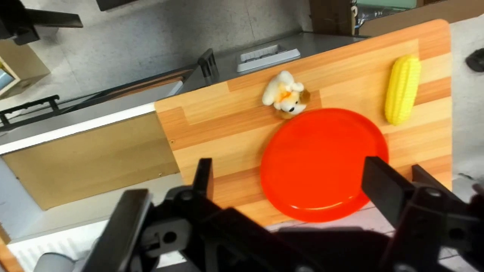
<question>Check the length of the yellow corn. (in centimetres) Roughly is fine. Number only.</question>
<answer>9</answer>
<question>How far do you reckon the yellow corn @ (403, 91) is from the plate @ (321, 166)? (in centimetres) Roughly is fine. Number only.</question>
<answer>15</answer>
<question>Say which is nearer to the lens: the plate or the yellow corn.</question>
<answer>yellow corn</answer>
